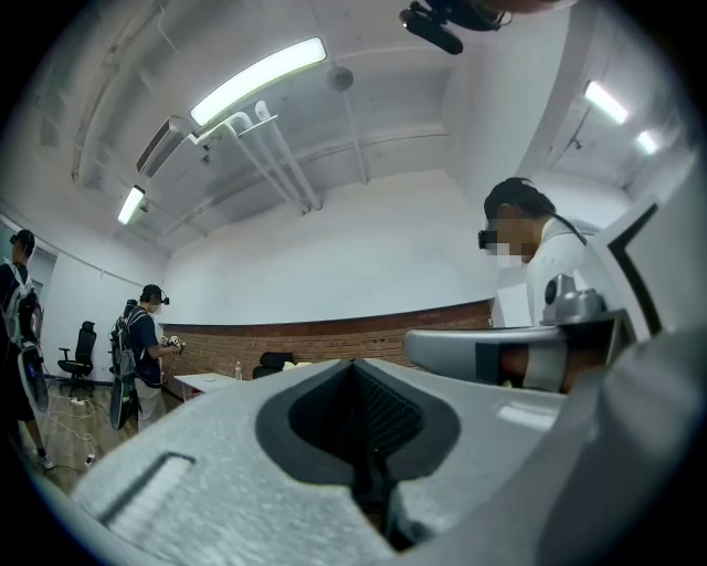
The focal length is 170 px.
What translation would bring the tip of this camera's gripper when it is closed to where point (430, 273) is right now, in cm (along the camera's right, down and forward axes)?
(70.1, -12.1, 136.5)

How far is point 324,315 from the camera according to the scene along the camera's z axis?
1.58 meters

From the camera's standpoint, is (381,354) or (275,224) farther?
(275,224)

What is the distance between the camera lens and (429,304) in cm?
139.8

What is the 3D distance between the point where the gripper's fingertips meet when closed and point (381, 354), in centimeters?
152.5

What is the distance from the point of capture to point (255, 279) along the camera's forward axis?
1905 millimetres

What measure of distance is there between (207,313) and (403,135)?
11.319 feet

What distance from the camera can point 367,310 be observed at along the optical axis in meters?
1.51

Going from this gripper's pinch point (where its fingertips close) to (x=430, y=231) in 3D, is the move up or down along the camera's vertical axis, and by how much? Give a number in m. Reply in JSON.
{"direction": "up", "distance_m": 0.562}

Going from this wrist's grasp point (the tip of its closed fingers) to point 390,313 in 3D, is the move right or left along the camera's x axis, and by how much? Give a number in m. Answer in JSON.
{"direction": "right", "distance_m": 0.316}

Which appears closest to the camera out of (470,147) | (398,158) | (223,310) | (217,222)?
(470,147)

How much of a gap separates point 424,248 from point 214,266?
117.00 inches

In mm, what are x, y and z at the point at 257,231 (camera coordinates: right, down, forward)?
(-1382, -709, 2156)

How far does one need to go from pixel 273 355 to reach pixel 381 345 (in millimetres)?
1121

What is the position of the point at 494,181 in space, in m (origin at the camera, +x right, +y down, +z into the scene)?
(1.231, -0.871, 1.079)

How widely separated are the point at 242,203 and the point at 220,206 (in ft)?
1.31

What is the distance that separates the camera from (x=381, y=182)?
6.329ft

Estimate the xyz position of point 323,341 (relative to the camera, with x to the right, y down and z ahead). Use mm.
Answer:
(-316, 615, 1629)

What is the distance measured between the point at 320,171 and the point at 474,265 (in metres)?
2.02

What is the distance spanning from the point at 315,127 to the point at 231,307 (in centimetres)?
237.5

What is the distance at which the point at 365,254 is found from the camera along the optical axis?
1675 mm

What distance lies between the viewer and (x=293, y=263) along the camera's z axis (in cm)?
183.8

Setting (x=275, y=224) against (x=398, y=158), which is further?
(x=275, y=224)

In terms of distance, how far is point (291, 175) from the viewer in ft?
6.10

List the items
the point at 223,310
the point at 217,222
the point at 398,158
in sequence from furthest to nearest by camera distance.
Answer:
the point at 217,222
the point at 223,310
the point at 398,158

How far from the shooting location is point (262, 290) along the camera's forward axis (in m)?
1.83

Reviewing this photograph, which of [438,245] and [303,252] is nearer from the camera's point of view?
[438,245]
